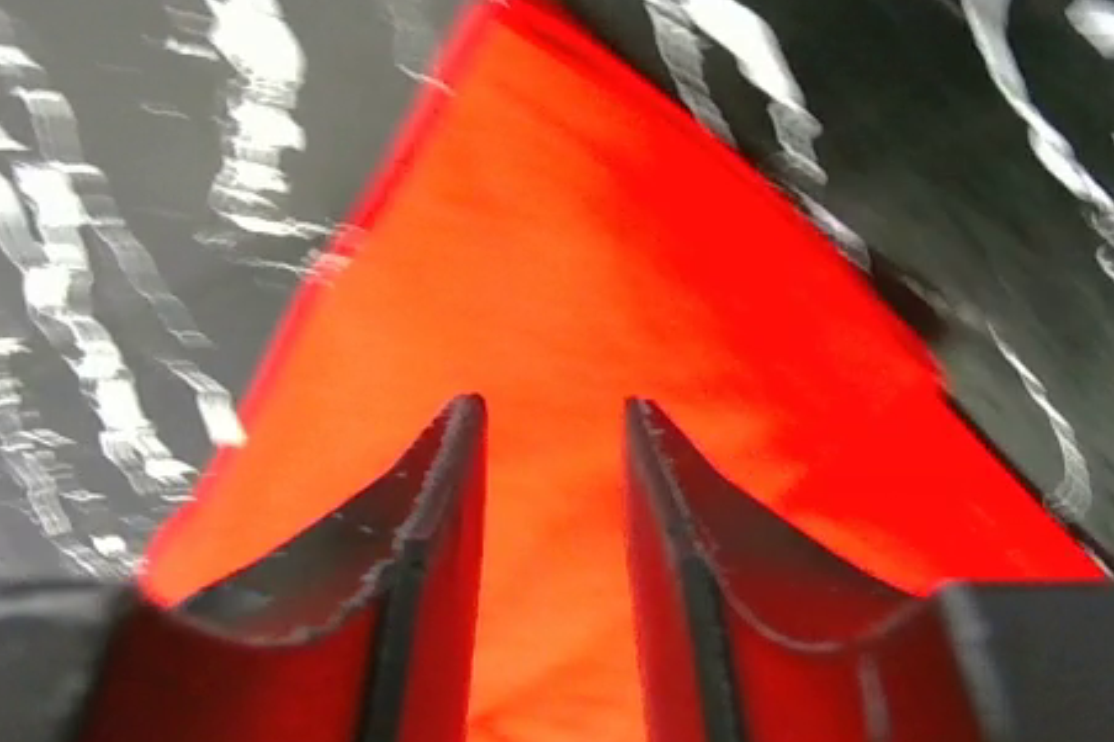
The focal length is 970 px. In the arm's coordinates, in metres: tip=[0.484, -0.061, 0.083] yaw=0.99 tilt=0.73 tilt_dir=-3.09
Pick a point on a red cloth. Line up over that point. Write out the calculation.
Red cloth: at (560, 255)
Where the gripper would land: (693, 306)
Gap right in the picture ~ -0.033 m
Gap up in the picture ~ 0.006 m
Picture right, in the arm's axes = (cos(yaw), sin(yaw)) = (cos(0.99), sin(0.99)) = (0.549, 0.836)
Picture up, in the arm's axes = (-sin(yaw), cos(yaw)) = (-0.836, 0.549)
Move = gap right * picture right + gap up * picture up = -0.033 * (0.549, 0.836) + 0.006 * (-0.836, 0.549) = (-0.023, -0.024) m
New position = tip + move = (0.484, -0.061) + (-0.023, -0.024) = (0.461, -0.085) m
Length of the move = sqrt((-0.023)**2 + (-0.024)**2) = 0.033 m
Lined up before moving (within 0.02 m)? 0.033 >= 0.02, so no
